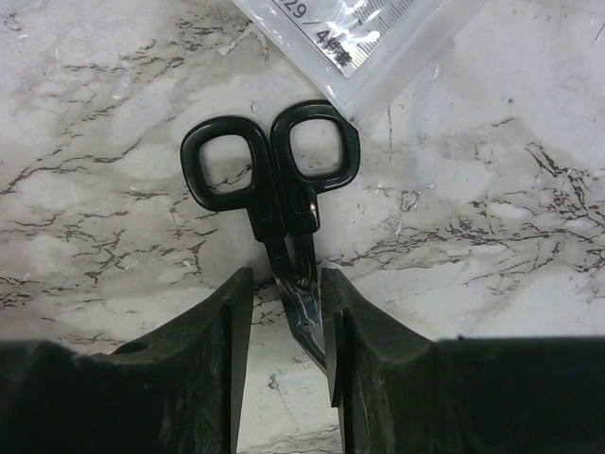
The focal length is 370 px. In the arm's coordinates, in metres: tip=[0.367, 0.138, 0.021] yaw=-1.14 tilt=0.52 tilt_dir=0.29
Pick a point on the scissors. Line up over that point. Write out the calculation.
Scissors: pixel (278, 199)
Spot straight below the gripper: (287, 272)
Gap right in the picture ≈ -0.002 m
Gap up in the picture ≈ 0.031 m
Picture right, in the arm's axes = (cos(yaw), sin(yaw)) = (cos(-1.14), sin(-1.14)) = (0.418, -0.909)
Picture up, in the arm's axes = (-sin(yaw), cos(yaw)) = (0.909, 0.418)
Move = gap right · picture right + gap up · picture up = -0.002 · (0.418, -0.909) + 0.031 · (0.909, 0.418) = (0.027, 0.015) m
New position = tip + move = (0.367, 0.138) + (0.027, 0.015) = (0.394, 0.153) m
Length of the move = √(0.027² + 0.015²) = 0.031 m
Lined up before moving (within 0.02 m)? 0.031 ≥ 0.02, so no
